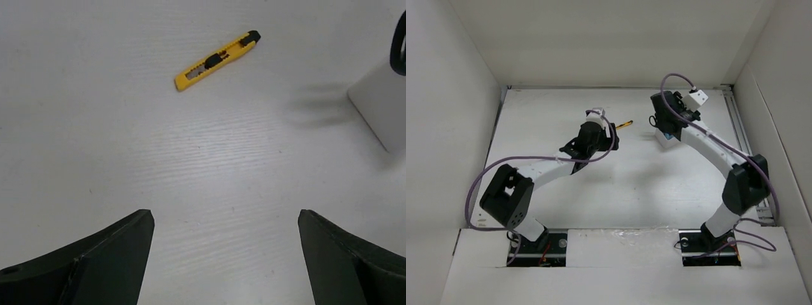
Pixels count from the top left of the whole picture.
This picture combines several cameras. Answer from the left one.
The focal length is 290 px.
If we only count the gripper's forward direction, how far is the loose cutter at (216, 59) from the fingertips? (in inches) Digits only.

7.1

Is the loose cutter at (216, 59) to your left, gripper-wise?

Yes

